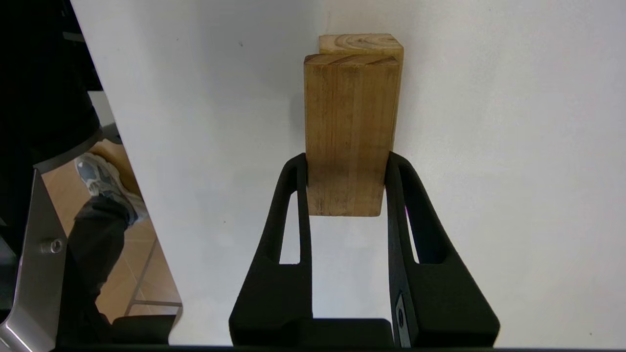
The surface at (141, 146) — depth? No need to be exact.
Roughly 0.22 meters
Measured from the camera, is the surface at (446, 47) farther than the surface at (68, 323)?
No
The surface at (249, 14) is it farther from camera than the surface at (431, 135)?
No
Identify whichever of the surface at (532, 88) and the surface at (573, 214) lies farther from the camera.
The surface at (573, 214)
Quick check: how far is the surface at (141, 146) from the surface at (446, 47)? No need to be exact.
Roughly 0.21 meters
how far away is the surface at (68, 323) from the surface at (249, 14)
No need to be exact.
Roughly 0.25 meters
